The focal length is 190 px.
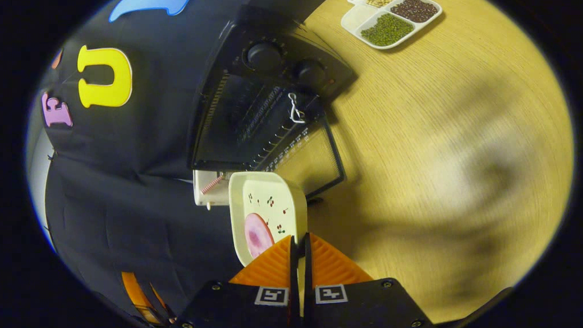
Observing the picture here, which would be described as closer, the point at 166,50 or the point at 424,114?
the point at 424,114

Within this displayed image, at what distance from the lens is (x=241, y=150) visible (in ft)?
1.34

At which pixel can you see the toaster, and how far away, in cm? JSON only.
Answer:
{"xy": [209, 190], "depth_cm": 47.6}

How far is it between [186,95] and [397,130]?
2.169ft

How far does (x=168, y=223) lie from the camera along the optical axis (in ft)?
2.48

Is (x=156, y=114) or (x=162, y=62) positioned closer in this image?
(x=162, y=62)

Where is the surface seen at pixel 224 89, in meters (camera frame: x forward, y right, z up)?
(0.205, -0.087, 0.107)

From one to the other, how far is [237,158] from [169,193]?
29.16 inches

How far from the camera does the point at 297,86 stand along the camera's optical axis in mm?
220

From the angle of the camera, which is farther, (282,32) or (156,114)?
(156,114)

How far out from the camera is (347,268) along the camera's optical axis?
8.8 centimetres

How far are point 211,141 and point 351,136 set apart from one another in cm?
30.9

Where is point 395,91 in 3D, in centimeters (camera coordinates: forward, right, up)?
(17.9, 12.4, 9.8)

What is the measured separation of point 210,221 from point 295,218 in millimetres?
933

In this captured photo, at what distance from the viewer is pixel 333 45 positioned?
26.6 centimetres

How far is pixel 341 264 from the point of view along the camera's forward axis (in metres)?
0.09

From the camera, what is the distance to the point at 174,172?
889mm

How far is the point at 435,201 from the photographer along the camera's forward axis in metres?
0.14
